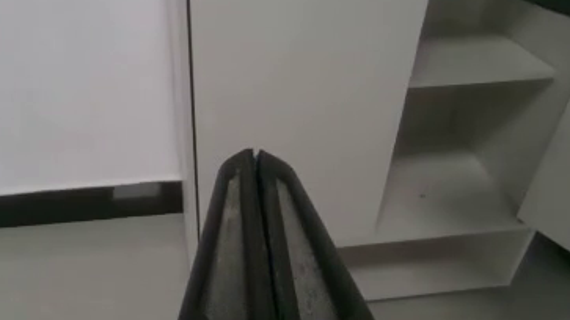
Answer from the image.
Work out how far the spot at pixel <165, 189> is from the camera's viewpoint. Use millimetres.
approx. 870mm

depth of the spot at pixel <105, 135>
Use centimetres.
approx. 80.1cm

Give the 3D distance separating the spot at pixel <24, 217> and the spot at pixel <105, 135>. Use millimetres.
approx. 209mm

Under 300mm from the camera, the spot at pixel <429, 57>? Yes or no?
no

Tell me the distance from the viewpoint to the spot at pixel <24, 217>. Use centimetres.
approx. 82.2cm

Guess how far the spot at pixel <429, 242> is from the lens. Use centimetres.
approx. 89.5cm

